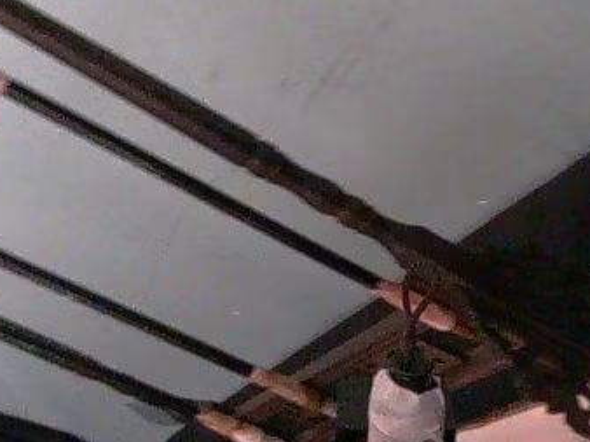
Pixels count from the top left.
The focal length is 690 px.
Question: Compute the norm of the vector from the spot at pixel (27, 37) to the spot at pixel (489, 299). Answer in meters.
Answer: 0.196

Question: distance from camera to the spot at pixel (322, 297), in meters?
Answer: 0.631

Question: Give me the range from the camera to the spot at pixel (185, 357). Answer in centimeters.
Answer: 79.0

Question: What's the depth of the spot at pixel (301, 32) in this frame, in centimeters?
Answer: 40.2

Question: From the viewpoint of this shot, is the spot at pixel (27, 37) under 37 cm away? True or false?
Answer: True.

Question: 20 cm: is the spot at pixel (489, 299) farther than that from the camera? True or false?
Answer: True.

